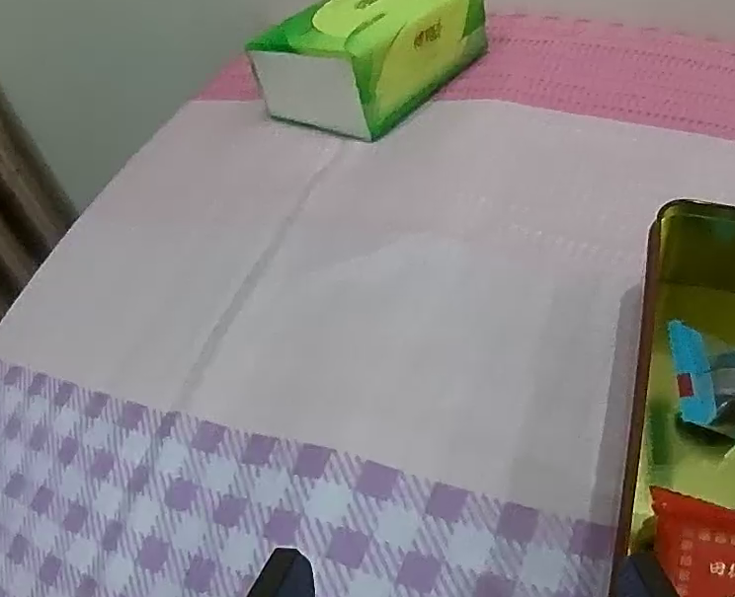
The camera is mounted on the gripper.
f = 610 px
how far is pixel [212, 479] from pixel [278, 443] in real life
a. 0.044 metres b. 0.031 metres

b.

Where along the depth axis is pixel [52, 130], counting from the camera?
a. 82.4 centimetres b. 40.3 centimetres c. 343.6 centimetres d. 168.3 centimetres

a.

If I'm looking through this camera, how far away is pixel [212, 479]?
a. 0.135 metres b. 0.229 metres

b.

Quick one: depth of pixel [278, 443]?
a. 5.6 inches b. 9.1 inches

b.

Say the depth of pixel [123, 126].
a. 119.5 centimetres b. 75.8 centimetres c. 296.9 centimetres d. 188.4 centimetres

b.

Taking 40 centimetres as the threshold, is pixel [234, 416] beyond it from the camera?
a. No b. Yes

a.

